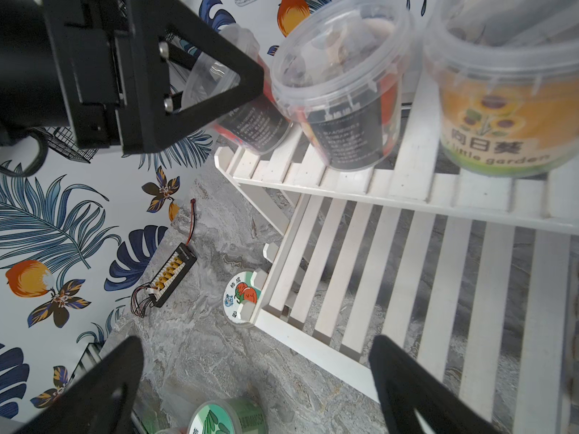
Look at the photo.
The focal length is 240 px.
* **wrist-cam fingertip alignment to the green-lidded container @ x=230, y=416 (cm):** left 3.9 and down 27.7
* **the green-lidded container @ x=230, y=416 approach depth from the gripper tips (cm):** 11.0
